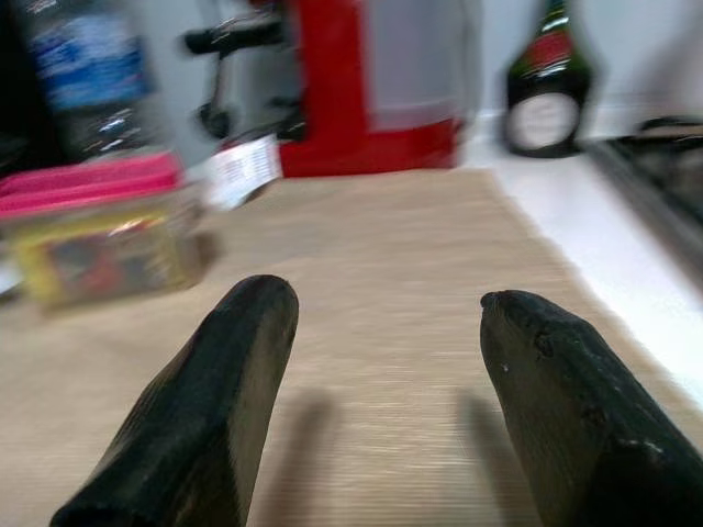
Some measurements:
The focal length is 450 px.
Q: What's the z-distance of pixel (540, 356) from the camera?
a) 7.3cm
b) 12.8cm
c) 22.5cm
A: a)
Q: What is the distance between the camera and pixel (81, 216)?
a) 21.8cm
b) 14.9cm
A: a)
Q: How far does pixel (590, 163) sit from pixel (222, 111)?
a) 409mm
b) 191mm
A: a)
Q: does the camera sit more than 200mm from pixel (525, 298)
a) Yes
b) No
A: b)
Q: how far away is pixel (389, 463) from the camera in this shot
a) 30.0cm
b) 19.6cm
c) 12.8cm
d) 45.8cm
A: c)
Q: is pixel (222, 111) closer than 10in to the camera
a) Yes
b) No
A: b)
